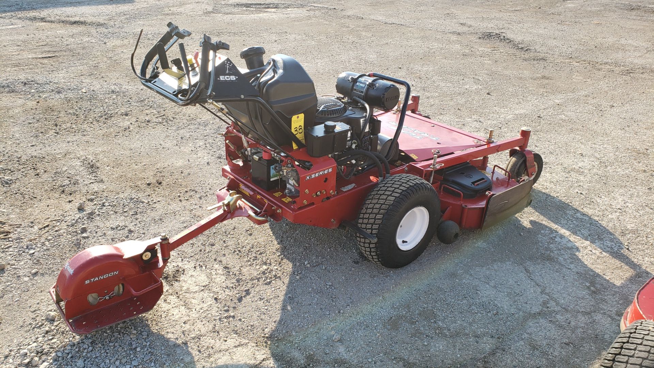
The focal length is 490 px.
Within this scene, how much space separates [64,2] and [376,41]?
10.3 meters

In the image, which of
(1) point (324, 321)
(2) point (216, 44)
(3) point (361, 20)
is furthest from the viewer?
(3) point (361, 20)

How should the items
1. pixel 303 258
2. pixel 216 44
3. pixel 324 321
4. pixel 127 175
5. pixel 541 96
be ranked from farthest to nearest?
pixel 541 96 > pixel 127 175 > pixel 303 258 > pixel 324 321 > pixel 216 44

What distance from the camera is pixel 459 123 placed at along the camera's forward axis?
7.84 m

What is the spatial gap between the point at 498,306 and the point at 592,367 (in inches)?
30.9

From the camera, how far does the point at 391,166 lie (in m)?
4.93

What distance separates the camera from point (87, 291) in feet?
11.1

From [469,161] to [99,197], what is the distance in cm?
412

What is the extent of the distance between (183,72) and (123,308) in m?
1.80

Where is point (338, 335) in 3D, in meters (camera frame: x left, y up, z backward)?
(-0.09, -1.15, -3.69)

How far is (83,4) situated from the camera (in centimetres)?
1536

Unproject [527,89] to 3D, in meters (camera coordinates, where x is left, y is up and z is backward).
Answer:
(-3.93, 1.84, -9.53)

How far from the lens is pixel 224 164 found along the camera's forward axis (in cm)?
614

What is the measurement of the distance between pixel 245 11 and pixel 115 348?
1367 centimetres

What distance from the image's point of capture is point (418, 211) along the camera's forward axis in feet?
14.3

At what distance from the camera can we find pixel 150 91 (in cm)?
850

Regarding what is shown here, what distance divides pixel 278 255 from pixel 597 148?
5212 mm

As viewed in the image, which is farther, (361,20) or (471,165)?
(361,20)

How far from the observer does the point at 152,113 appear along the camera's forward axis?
301 inches

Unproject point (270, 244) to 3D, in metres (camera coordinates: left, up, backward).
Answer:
(0.55, -0.59, -4.73)

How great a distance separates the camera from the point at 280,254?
4.59m

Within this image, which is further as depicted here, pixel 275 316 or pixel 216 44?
pixel 275 316
